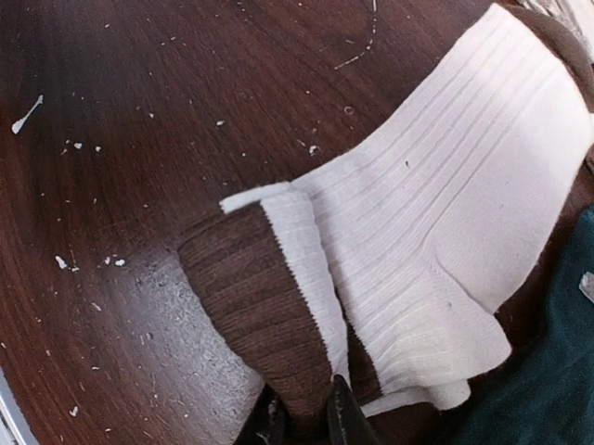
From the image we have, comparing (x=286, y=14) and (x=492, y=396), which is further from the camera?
(x=286, y=14)

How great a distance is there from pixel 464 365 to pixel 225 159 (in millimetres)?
112

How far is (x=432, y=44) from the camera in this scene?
0.12 metres

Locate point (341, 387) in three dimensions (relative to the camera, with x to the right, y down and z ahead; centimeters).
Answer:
(1.1, 4.8, 8.1)

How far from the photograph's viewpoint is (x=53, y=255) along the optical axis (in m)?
0.12

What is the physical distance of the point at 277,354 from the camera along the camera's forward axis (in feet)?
0.24

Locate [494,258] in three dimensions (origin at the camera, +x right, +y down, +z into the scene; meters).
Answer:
(0.069, 0.014, 0.098)

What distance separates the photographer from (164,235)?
0.12 metres

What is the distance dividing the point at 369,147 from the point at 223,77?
70 millimetres

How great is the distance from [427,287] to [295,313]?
49 millimetres

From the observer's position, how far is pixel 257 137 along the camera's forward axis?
0.12 metres

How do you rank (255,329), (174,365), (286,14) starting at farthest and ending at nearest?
(286,14) → (174,365) → (255,329)

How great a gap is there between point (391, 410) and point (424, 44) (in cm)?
15.4

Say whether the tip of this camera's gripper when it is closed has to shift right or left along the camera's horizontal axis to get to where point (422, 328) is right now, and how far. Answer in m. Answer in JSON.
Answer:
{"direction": "right", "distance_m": 0.038}

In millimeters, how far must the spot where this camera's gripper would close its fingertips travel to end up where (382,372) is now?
26

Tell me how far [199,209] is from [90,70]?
4.39 inches

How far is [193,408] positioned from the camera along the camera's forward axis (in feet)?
0.34

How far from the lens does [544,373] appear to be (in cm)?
8.2

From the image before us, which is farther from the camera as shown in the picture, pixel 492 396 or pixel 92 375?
pixel 92 375

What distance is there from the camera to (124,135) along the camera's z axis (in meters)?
0.12

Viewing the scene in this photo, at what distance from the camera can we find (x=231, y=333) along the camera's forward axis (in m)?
0.08

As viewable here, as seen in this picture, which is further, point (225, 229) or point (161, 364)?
point (161, 364)

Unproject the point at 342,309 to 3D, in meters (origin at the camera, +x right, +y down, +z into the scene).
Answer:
(0.014, 0.029, 0.099)

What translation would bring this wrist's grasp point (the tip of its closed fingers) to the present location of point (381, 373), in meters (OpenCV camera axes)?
(0.025, -0.004, 0.002)

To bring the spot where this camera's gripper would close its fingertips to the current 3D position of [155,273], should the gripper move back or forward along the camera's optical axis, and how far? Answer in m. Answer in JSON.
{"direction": "forward", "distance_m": 0.021}

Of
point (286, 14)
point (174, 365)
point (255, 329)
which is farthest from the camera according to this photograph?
point (286, 14)

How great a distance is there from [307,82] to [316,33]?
0.03 meters
